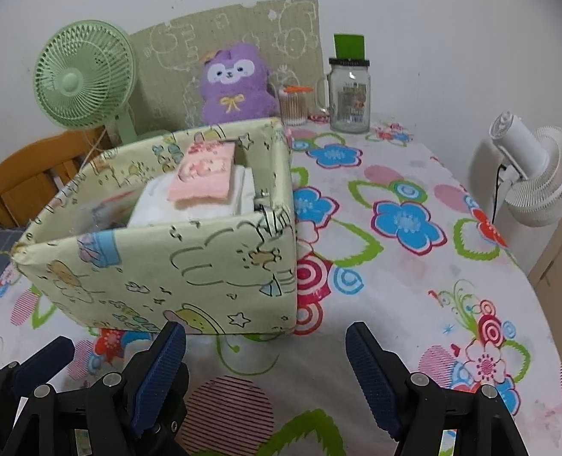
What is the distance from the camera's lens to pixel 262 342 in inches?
6.45

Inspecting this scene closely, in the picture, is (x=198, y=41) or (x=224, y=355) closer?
(x=224, y=355)

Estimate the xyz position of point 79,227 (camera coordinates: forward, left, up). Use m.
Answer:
(0.161, 0.155, 0.005)

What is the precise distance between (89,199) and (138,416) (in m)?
0.22

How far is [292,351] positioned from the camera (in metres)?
0.16

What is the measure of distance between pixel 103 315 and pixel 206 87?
44.3 cm

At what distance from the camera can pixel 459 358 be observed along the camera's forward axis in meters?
0.14

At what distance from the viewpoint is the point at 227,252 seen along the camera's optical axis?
0.11 m

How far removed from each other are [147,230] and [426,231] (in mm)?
241

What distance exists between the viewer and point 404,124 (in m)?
0.56

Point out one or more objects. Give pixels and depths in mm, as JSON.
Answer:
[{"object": "pink towel", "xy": [203, 174], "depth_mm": 168}, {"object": "box", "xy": [181, 264], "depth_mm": 117}]

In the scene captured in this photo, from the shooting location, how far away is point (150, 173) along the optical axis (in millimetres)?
241

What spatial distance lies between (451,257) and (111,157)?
346 mm

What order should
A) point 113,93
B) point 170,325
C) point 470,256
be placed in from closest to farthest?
point 170,325
point 470,256
point 113,93

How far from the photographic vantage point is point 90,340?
16.5 cm

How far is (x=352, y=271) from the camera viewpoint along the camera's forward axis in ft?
0.67

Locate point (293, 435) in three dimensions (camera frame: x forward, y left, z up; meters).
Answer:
(0.114, -0.009, -0.115)

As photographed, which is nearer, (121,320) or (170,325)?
(170,325)
